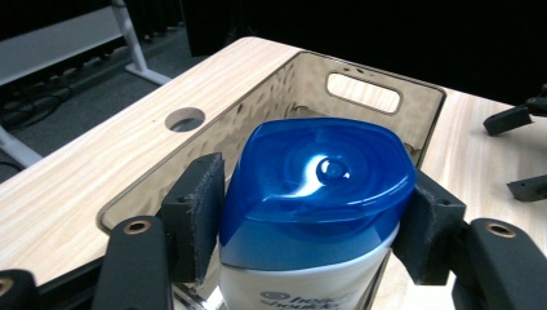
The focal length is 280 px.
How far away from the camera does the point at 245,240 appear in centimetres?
7.3

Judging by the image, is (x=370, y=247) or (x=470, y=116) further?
(x=470, y=116)

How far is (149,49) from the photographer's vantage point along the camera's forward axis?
1.918 meters

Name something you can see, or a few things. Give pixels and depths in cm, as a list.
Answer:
- bin (370,97): 38.3 cm
- blue-capped white bottle (315,213): 6.8 cm

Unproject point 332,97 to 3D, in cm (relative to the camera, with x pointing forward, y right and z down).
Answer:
(33.6, 7.0, -6.9)

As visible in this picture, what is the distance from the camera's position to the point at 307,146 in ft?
0.266

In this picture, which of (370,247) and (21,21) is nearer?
(370,247)

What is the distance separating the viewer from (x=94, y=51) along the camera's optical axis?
1760mm

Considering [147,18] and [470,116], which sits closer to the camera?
[470,116]

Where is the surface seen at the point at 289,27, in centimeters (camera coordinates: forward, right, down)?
(125.5, 7.2, -57.2)

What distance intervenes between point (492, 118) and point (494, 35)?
24.22 inches

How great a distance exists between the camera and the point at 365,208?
69 millimetres

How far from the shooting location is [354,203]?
69mm

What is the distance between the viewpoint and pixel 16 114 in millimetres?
1408

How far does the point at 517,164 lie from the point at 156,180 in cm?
36.4

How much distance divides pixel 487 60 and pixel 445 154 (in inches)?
26.84

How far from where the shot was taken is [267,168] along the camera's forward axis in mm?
76

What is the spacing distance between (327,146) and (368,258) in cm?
3.3
